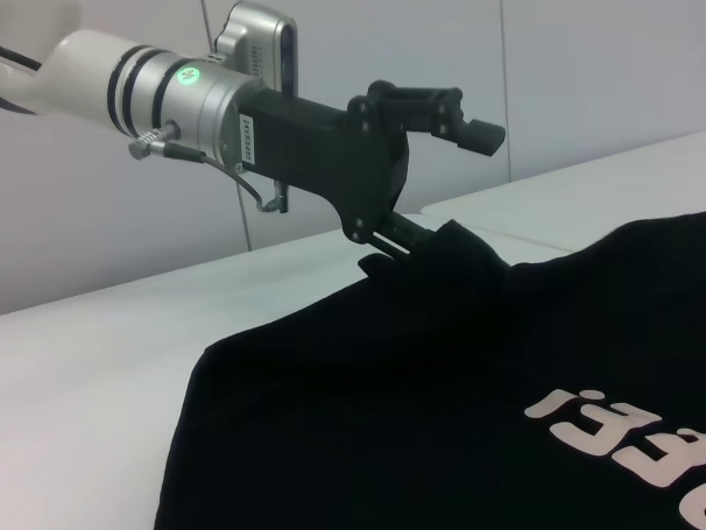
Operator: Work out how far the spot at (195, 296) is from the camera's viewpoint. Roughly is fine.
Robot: Looks like 69 centimetres.
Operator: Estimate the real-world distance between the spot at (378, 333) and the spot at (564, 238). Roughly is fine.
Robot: I get 31 centimetres.
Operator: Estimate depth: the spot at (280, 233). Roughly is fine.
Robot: Around 88 centimetres.
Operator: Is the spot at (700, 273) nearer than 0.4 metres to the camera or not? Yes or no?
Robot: no
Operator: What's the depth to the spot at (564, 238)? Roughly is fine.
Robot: Looks like 70 centimetres.
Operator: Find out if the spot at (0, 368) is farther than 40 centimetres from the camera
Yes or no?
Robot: yes
